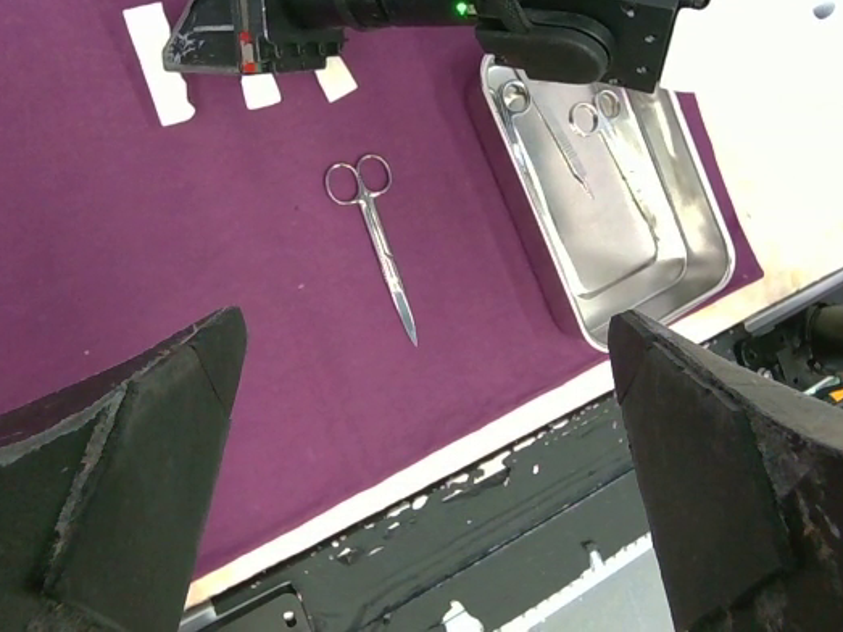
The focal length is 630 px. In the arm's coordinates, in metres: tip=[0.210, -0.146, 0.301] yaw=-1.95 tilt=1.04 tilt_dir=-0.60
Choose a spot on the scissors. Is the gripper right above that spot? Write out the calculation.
Scissors: at (371, 232)
Going straight down, the gripper lands at: (285, 328)
Gap right in the picture: about 0.058 m
Gap up in the picture: about 0.066 m
Picture right, in the arm's axes = (cos(yaw), sin(yaw)) = (cos(-1.95), sin(-1.95)) = (-0.370, -0.929)
Picture up, in the arm's axes = (-sin(yaw), cos(yaw)) = (0.929, -0.370)
Move = gap right * picture right + gap up * picture up = 0.058 * (-0.370, -0.929) + 0.066 * (0.929, -0.370) = (0.040, -0.078) m
Goal = tip + move = (0.210, -0.146) + (0.040, -0.078) = (0.250, -0.224) m
Distance to move = sqrt(0.040^2 + (-0.078)^2) = 0.088 m
Lined up (within 0.02 m)? 0.088 >= 0.02, so no
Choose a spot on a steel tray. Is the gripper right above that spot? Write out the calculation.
Steel tray: at (690, 205)
Going straight down, the gripper lands at: (285, 328)
Gap right in the picture: about 0.329 m
Gap up in the picture: about 0.099 m
Picture right, in the arm's axes = (cos(yaw), sin(yaw)) = (cos(-1.95), sin(-1.95)) = (-0.370, -0.929)
Picture up, in the arm's axes = (-sin(yaw), cos(yaw)) = (0.929, -0.370)
Move = gap right * picture right + gap up * picture up = 0.329 * (-0.370, -0.929) + 0.099 * (0.929, -0.370) = (-0.030, -0.342) m
Goal = tip + move = (0.210, -0.146) + (-0.030, -0.342) = (0.180, -0.488) m
Distance to move = sqrt((-0.030)^2 + (-0.342)^2) = 0.343 m
Lined up (within 0.02 m)? 0.343 >= 0.02, so no
